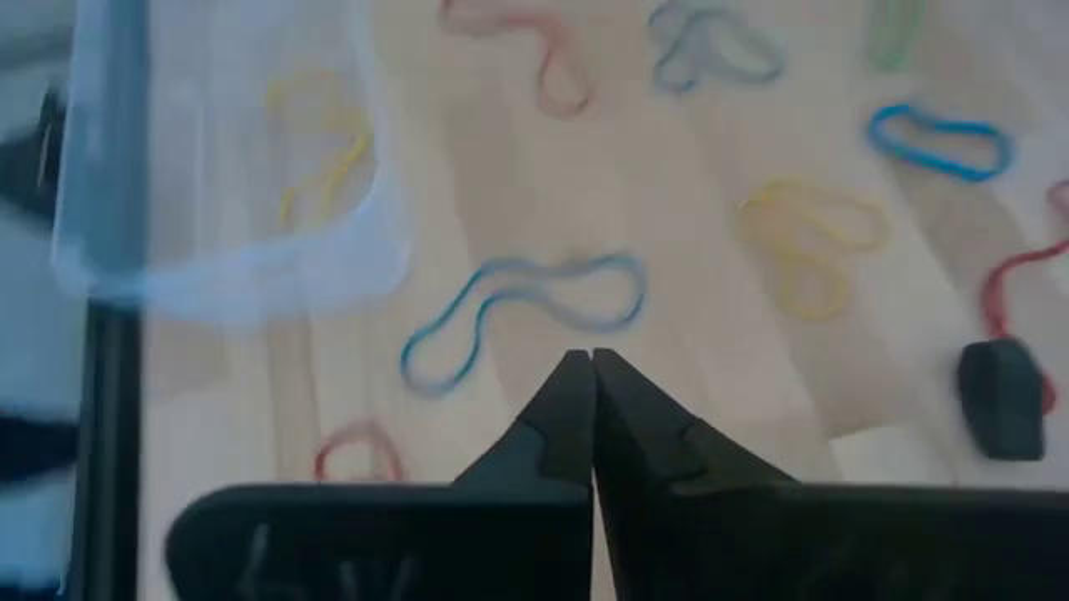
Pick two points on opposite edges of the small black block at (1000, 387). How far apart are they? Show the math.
Physical span ≈ 5.2 cm
Endpoints: (999, 339), (1002, 460)
Span in pixels = √((1002 - 999)² + (460 - 339)²) = 121 px
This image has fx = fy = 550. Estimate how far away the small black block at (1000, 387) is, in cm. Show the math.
Distance from the camera = focal length × physical span / span in pixels = 550 × 5.2 / 121 = 23.6 cm
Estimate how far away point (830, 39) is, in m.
0.337
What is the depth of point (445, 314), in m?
0.285
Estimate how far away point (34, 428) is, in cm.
27.4
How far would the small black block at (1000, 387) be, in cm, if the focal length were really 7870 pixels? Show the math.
Distance from the camera = focal length × physical span / span in pixels = 7870 × 5.2 / 121 = 338.2 cm
